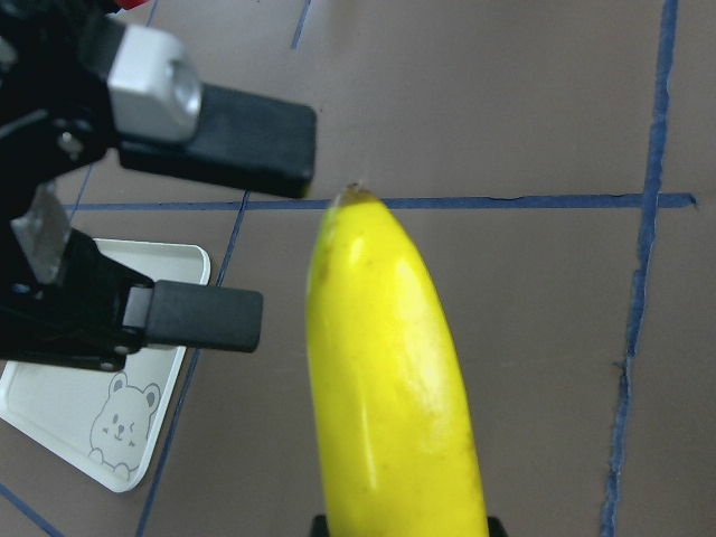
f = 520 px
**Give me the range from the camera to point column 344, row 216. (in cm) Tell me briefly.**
The range from the camera to point column 344, row 216 is 13.1 centimetres.

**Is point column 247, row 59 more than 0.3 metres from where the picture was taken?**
yep

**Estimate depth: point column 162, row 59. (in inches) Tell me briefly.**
The range from the camera to point column 162, row 59 is 3.8 inches.

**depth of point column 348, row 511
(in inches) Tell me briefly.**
From the viewpoint of this photo, point column 348, row 511 is 4.4 inches away.

